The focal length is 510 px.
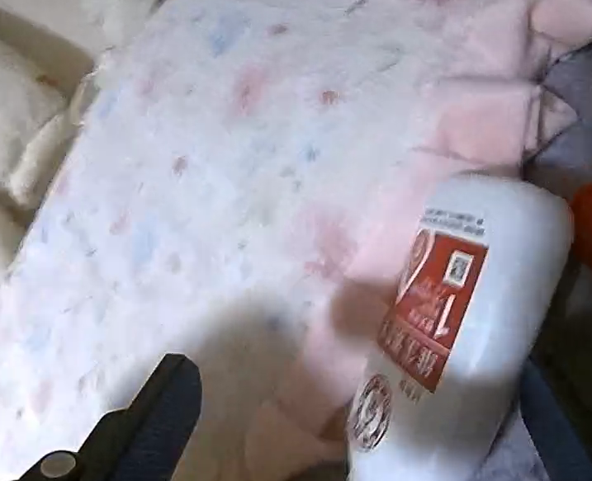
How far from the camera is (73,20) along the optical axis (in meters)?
0.44

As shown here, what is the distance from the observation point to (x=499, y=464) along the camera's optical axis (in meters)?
0.12

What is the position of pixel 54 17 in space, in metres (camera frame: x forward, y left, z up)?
(0.439, 0.253, 0.218)

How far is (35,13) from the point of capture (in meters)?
0.43

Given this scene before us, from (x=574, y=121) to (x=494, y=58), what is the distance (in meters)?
0.03

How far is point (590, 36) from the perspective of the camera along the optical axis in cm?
12.7

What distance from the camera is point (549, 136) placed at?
0.14 m

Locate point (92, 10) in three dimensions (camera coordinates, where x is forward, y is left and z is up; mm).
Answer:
(442, 210, 223)

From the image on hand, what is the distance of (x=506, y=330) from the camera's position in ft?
0.32

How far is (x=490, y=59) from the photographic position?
143mm

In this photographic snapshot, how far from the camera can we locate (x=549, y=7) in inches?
5.25

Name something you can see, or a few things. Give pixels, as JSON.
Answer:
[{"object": "pink flowered blanket", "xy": [247, 150]}, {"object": "red label", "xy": [423, 318]}]
